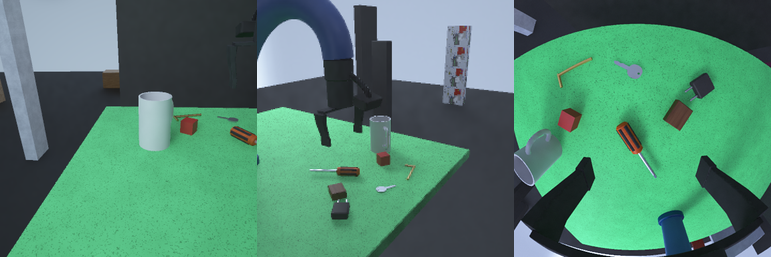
Query: Depth-wise, which is further back, the mug located at (537, 156) or the hex key located at (571, 68)?
Result: That would be the hex key.
Query: Along the viewing direction, how far away is pixel (535, 161) (centimetres)? Round it.
Result: It's about 13 centimetres away.
Query: What's the distance from my viewpoint to pixel (653, 83) (centimetres)? Round it.
Result: The depth is 20 centimetres.
Query: At what distance from the camera does the screwdriver located at (632, 142) appear (centimetres)? Round it.
Result: 20 centimetres from the camera.
Query: Tell me the distance between the camera and the plug located at (701, 86). In centimetres, please. Round it.
Result: The camera is 19 centimetres from the plug located at (701, 86).
Query: I need the actual distance from pixel (612, 93) to the mug located at (537, 156), not the on-screen one. In centimetres, please. Round it.
Result: Approximately 18 centimetres.
Query: how far between the plug located at (701, 86) and the block located at (678, 114)
In centimetres, please. Round it.
Result: About 7 centimetres, straight-line.
Query: How far from the camera would you say the cube located at (569, 119) is (centimetres)? Round it.
Result: 17 centimetres, roughly.
